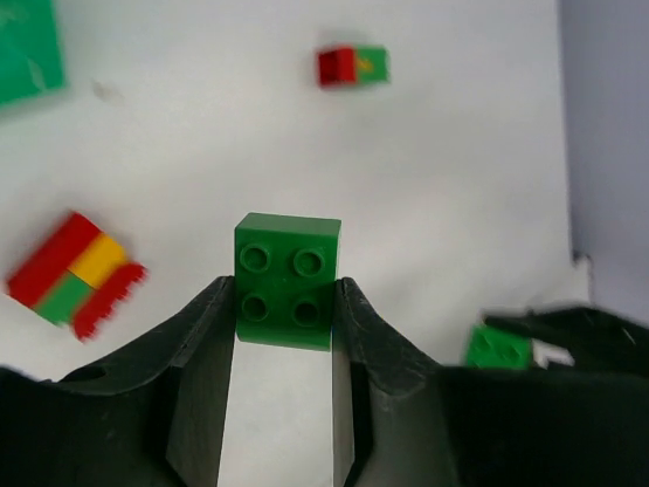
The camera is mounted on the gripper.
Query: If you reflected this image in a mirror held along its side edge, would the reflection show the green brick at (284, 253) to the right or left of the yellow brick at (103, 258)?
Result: left
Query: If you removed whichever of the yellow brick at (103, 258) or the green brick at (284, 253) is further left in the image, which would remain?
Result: the green brick
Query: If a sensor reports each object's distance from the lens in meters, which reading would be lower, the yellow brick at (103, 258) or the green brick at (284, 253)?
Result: the green brick
